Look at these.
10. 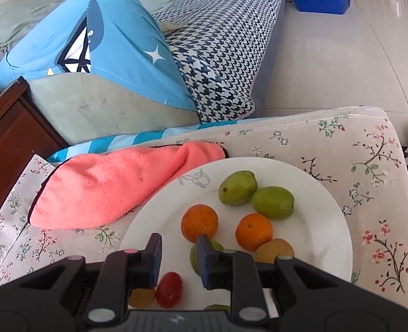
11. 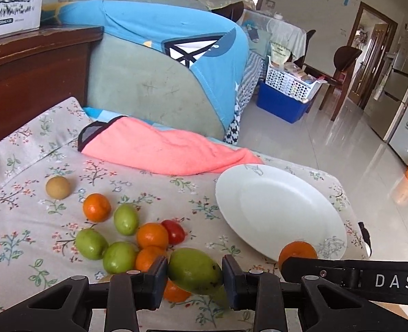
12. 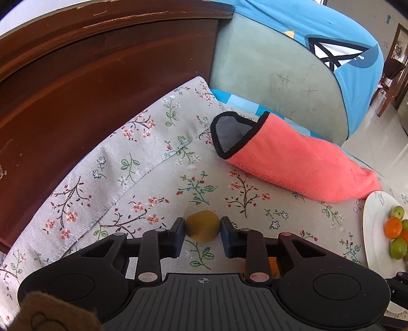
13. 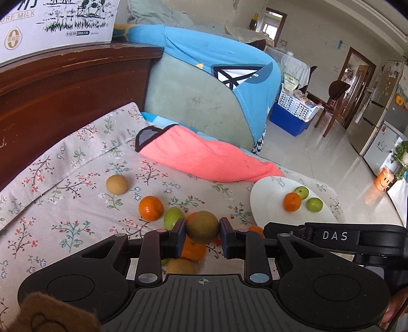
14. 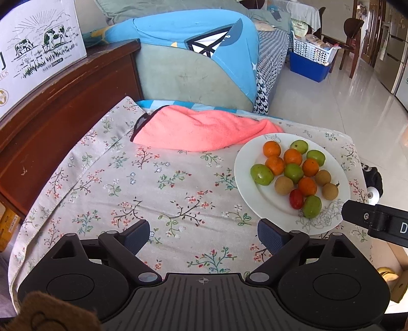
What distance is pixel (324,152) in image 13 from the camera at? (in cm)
165.3 cm
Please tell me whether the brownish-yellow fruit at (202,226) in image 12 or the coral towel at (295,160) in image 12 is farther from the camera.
the coral towel
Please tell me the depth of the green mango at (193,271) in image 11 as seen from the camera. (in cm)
12.7 cm
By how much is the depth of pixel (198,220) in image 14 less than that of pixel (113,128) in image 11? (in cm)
11.6 cm
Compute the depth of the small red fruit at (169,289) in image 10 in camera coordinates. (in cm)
17.9 cm
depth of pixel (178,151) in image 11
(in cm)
37.7 cm
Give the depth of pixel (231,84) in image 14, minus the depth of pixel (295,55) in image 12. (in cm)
14.4 cm
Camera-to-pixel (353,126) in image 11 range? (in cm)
249.9 cm
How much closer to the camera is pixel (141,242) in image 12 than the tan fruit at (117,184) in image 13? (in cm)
14.4 cm
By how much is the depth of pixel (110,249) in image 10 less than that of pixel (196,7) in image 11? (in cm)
122.4 cm
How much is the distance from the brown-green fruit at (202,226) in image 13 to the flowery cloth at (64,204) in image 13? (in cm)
19.7 cm
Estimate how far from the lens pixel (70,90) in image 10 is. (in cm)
37.8 cm
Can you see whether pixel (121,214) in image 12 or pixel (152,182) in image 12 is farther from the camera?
pixel (152,182) in image 12
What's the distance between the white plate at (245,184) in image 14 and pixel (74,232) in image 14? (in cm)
27.6 cm
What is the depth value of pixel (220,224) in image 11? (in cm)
29.8 cm
